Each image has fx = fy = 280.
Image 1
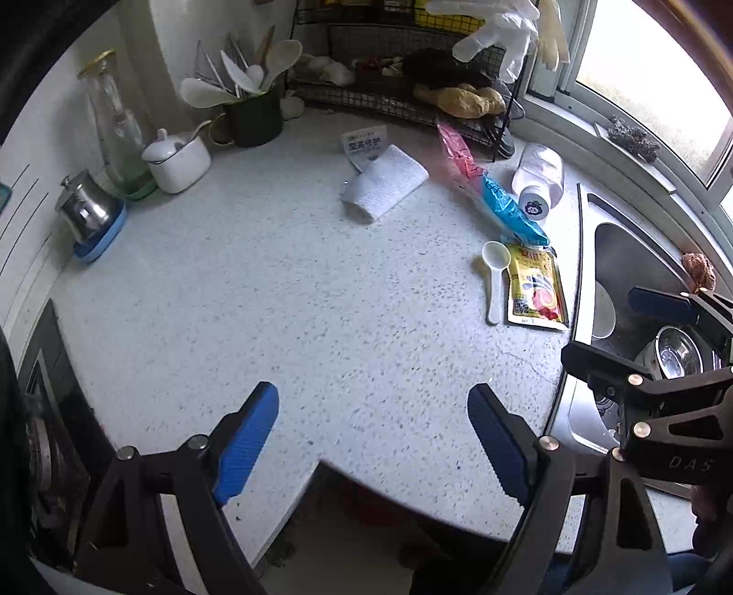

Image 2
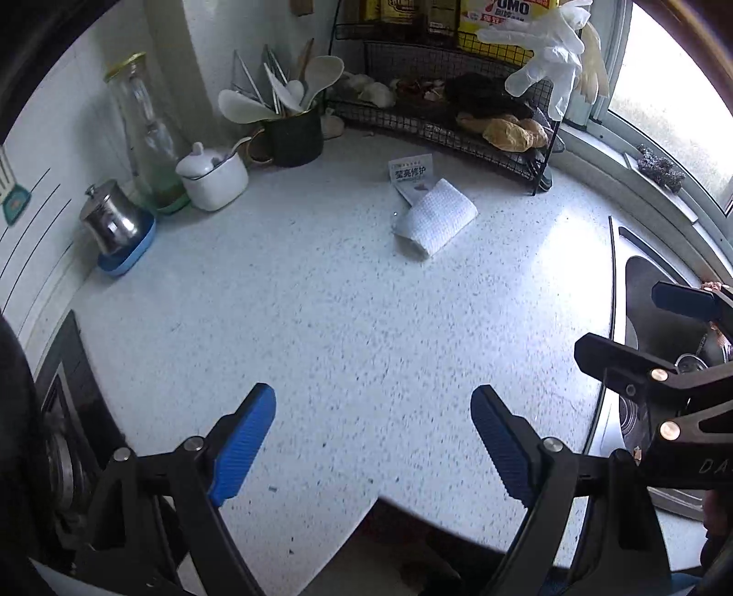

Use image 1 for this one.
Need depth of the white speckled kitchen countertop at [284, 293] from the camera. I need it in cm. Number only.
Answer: 23.4
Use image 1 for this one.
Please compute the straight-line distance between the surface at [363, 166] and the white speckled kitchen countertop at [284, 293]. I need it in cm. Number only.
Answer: 19.0
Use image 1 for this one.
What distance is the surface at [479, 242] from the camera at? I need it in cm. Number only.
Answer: 26.0
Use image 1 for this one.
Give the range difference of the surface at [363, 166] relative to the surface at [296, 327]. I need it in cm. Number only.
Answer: 9.2
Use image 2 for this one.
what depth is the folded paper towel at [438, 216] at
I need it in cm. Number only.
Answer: 28.4
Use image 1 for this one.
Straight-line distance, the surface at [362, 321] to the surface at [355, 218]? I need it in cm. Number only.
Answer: 11.3
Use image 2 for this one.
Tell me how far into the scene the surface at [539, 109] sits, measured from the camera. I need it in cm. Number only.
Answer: 31.4
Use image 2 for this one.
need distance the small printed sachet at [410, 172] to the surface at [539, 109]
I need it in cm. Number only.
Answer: 27.4
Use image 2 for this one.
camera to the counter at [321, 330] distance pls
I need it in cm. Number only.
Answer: 24.2
